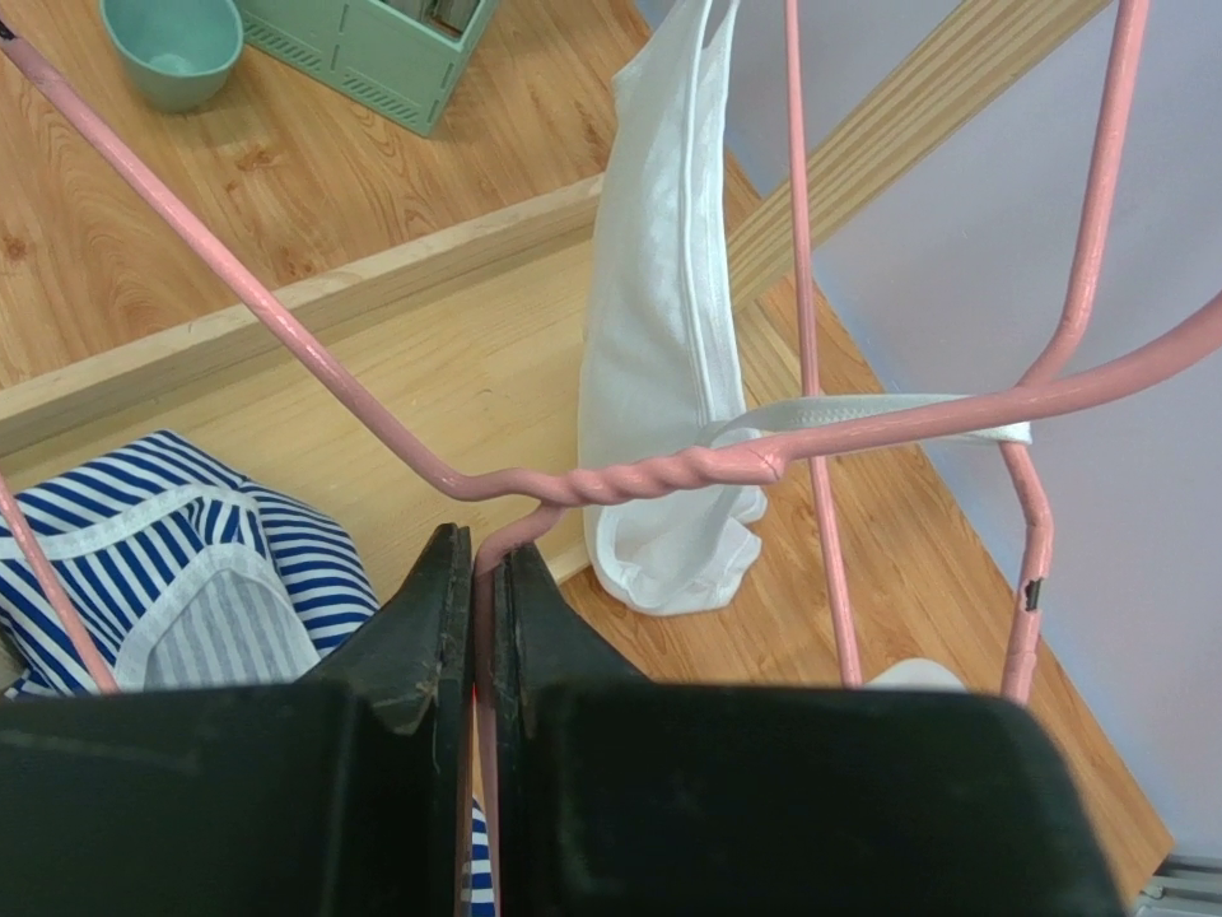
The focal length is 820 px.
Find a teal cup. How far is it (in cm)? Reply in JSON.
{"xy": [166, 40], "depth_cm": 57.3}
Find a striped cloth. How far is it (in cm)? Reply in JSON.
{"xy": [211, 575], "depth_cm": 37.0}
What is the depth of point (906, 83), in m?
0.44
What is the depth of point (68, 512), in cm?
38.2
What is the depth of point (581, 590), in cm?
54.8
